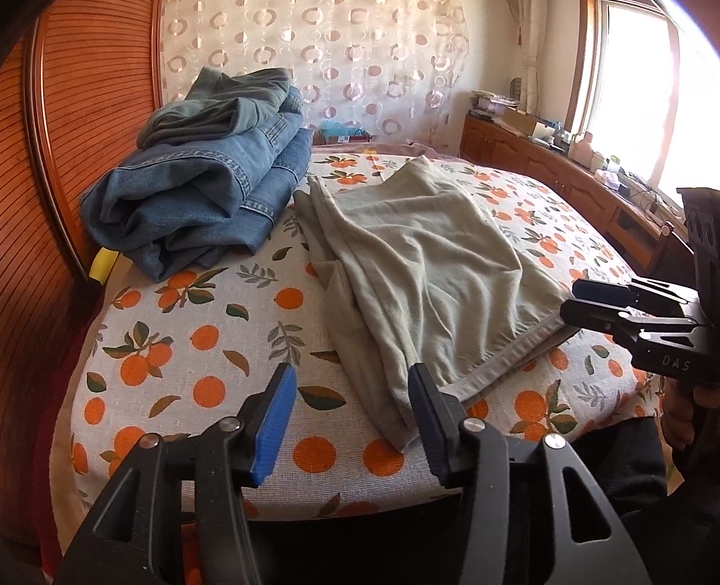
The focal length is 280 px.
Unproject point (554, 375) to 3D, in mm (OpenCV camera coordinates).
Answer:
(141, 58, 165)

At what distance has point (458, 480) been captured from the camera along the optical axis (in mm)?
60

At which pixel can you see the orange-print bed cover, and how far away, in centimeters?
(194,334), 16.6 centimeters

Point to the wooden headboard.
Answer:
(42, 187)

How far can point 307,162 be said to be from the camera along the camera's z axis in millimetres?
321

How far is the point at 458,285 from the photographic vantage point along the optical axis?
205 millimetres

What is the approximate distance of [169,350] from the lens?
15.4 centimetres

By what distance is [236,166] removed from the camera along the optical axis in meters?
0.184

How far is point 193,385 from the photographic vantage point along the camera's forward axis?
0.141 metres

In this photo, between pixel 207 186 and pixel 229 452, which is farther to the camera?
pixel 207 186

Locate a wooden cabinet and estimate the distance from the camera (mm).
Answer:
[556, 177], 1225 mm

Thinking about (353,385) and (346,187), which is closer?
(353,385)

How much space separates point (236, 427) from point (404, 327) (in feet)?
0.357

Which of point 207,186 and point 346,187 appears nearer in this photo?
point 207,186

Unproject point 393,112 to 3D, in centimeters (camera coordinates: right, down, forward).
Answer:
(25.8, -133.4, 179.6)

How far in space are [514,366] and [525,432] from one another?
47 millimetres

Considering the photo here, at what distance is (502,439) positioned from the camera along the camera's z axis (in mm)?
65

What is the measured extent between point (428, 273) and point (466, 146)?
225.6cm

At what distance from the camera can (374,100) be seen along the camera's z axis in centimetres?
172.9

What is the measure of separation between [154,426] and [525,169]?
6.404 feet
